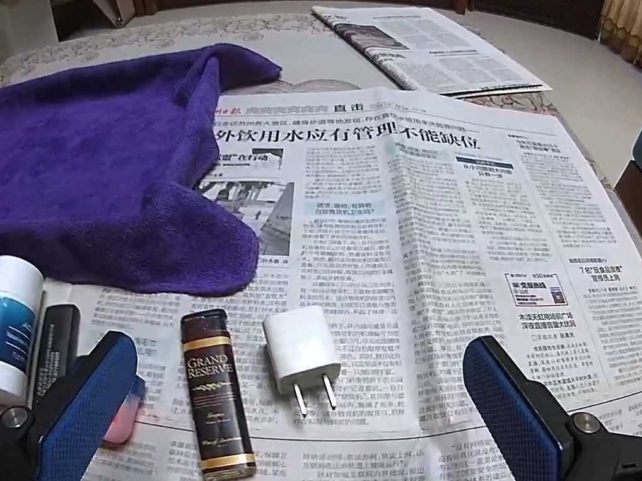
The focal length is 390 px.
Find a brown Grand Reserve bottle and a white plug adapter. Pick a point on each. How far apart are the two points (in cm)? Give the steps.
Brown Grand Reserve bottle: pixel (213, 386), depth ≈ 15.3 cm
White plug adapter: pixel (300, 346), depth ≈ 15.0 cm
Offset across the image ≈ 4.2 cm
Depth offset = 15.3 - 15.0 = 0.3 cm
Total distance = sqrt(offset across the image^2 + depth offset^2) = sqrt(4.2^2 + 0.3^2) = 4.2 cm
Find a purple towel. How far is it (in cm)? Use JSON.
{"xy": [72, 173], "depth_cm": 25.8}
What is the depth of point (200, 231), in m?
0.195
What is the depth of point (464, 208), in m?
0.230
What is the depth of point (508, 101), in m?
0.329
